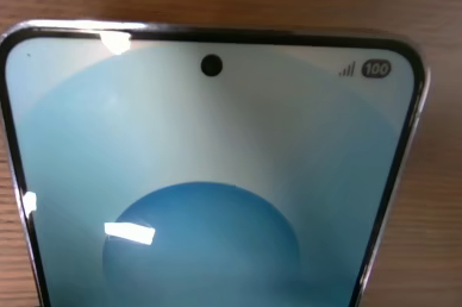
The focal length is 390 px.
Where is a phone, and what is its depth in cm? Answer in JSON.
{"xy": [210, 142], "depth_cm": 6.8}
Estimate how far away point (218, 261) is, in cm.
8.0
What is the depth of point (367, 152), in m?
0.070
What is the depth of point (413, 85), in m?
0.065
